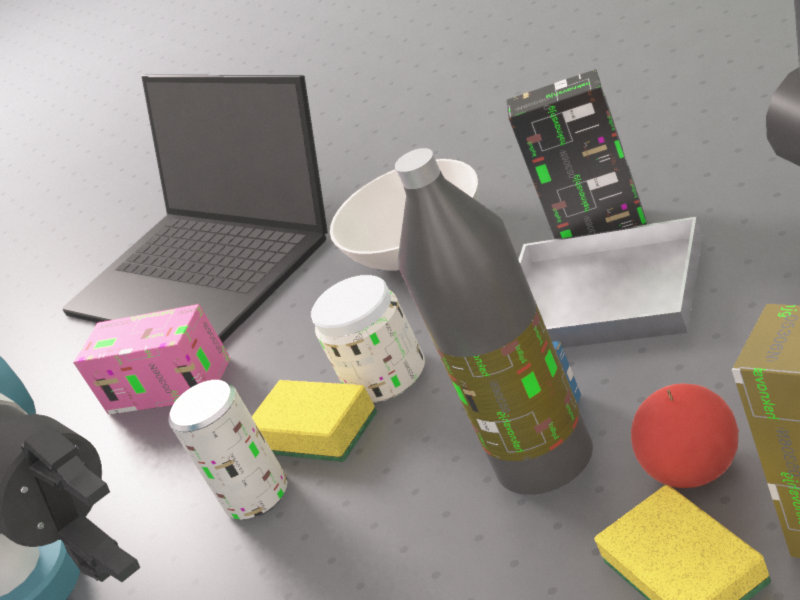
- Depth-wise, which is further back, the tray @ (615, 282) or the laptop @ (219, 201)?
= laptop
- Do you think the point at (175, 342) or the bottle @ (489, 332) is closer to the camera?
= bottle @ (489, 332)
- Straight-line distance, the box @ (576, 157) to the point at (538, 270) in metres? Leave out the unit.
= 0.13
- Could you check which is nearer to the camera, the point at (722, 536) or the box @ (576, 157)?
= point at (722, 536)
- Compute the depth of the point at (606, 299) in camera coordinates. Report lengths in metres. Leave out the unit.
= 1.28
- Quick one: depth of the point at (538, 270) in metres? Leave out the unit.
= 1.37
- Less than 2.5 m between the lens and the point at (606, 329)?
= Yes
- Tell me: the point at (622, 310) or the point at (346, 191), which is nearer the camera?
= point at (622, 310)
